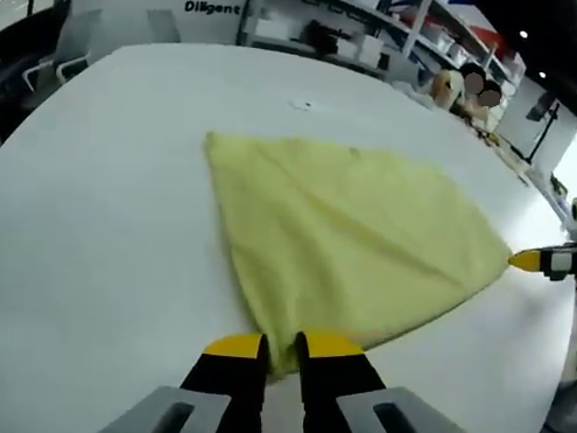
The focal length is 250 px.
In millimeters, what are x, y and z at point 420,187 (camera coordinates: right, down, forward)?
(167, -38, 281)

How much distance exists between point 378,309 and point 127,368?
0.15m

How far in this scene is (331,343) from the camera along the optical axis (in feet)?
0.31

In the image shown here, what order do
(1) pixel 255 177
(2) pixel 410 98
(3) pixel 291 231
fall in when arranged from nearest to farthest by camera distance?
(3) pixel 291 231
(1) pixel 255 177
(2) pixel 410 98

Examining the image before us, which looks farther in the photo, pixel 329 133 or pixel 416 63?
pixel 416 63

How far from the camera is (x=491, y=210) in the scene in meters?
0.35

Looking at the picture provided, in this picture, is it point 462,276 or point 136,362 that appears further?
point 462,276

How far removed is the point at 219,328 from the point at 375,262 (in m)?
0.12

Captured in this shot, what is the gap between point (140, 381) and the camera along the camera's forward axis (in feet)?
0.28

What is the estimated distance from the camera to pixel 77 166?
166 mm

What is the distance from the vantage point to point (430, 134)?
0.54m

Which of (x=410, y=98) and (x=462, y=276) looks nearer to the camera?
(x=462, y=276)

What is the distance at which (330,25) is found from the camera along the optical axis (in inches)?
81.87

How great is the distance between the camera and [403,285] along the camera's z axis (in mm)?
161

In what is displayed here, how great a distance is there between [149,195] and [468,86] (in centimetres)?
225.2

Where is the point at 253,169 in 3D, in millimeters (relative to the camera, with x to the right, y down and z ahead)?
(-29, -38, 201)

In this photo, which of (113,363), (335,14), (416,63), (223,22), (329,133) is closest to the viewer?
(113,363)

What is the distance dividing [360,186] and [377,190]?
0.02 meters

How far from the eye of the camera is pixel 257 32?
150.2cm

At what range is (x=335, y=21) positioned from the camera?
2.06 m

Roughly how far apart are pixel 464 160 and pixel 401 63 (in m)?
1.71

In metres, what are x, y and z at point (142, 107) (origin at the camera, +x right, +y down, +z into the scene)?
(-0.191, -0.144, 0.263)

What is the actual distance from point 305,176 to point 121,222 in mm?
157
